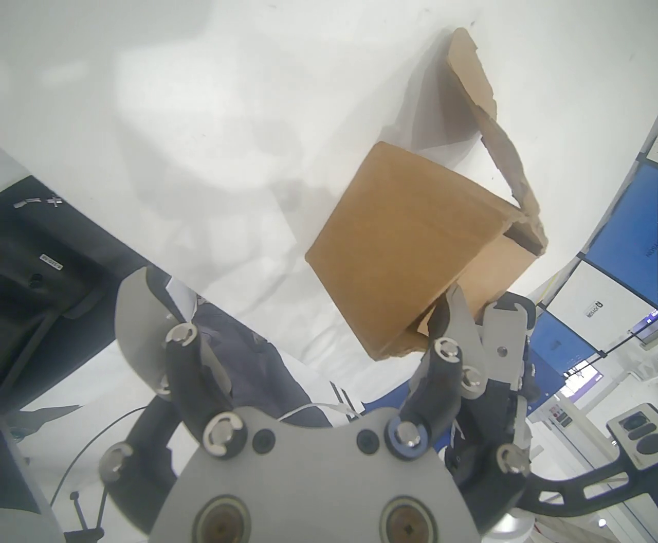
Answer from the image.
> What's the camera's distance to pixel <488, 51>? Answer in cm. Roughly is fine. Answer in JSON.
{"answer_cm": 12}
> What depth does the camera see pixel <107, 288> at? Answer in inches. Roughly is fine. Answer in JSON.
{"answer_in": 21}
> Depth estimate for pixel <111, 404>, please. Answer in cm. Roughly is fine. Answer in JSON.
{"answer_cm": 122}
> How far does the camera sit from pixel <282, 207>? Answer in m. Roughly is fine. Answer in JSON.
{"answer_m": 0.13}
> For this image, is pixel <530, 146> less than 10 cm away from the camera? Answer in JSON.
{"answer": false}
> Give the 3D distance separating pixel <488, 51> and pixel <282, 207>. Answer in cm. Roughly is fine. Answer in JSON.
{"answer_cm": 14}
